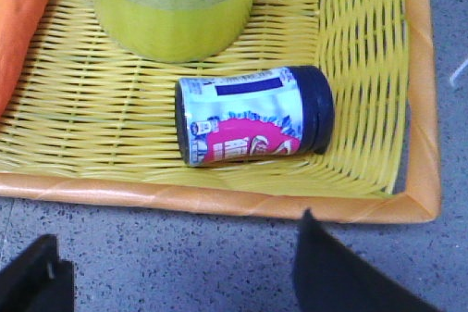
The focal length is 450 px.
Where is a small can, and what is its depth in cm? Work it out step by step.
Location: (253, 116)
Edge pixels: (250, 75), (259, 157)
Apparent size = sqrt((259 - 250)^2 + (157 - 75)^2) = 82 px
Physical size ≈ 4.3 cm
Distance = focal length * physical size / apparent size = 450 * 4.3 / 82 = 23.6 cm
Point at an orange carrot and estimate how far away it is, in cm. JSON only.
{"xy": [9, 25], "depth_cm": 27.6}
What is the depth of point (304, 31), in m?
0.308
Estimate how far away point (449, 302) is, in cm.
24.2
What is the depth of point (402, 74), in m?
0.232
